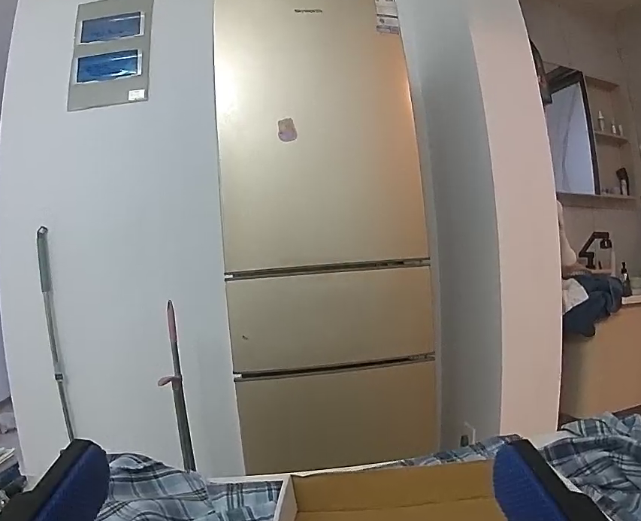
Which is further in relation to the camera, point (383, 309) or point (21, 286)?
point (21, 286)

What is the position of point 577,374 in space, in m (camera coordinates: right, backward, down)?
(0.881, -1.365, 0.364)

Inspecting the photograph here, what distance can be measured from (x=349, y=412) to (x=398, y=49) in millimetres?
995

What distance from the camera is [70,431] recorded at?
148.6cm

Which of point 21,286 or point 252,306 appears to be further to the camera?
point 21,286

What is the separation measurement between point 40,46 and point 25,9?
0.828ft

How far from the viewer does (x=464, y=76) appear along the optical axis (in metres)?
1.406

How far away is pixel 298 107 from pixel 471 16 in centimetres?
71.1

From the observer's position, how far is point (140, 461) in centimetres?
42.0

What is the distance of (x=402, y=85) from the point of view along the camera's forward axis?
1.192m

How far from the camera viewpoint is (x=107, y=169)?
155.2 centimetres

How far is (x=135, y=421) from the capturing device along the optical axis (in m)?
1.535

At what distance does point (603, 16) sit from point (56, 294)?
2955 mm

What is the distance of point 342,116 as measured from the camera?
1.161 metres

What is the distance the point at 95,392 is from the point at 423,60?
179.0 centimetres

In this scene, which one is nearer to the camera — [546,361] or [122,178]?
[546,361]

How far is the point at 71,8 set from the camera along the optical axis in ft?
5.032

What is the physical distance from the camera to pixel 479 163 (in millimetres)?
1377

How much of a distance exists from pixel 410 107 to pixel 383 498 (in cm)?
104.8

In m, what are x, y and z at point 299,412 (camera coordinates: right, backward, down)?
(-0.052, -1.114, 0.379)

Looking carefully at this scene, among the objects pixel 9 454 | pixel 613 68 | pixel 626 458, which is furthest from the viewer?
pixel 613 68

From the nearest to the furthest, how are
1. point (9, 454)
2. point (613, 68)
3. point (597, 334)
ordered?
point (9, 454) → point (597, 334) → point (613, 68)

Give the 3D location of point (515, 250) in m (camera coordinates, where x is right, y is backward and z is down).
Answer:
(0.588, -1.306, -0.039)
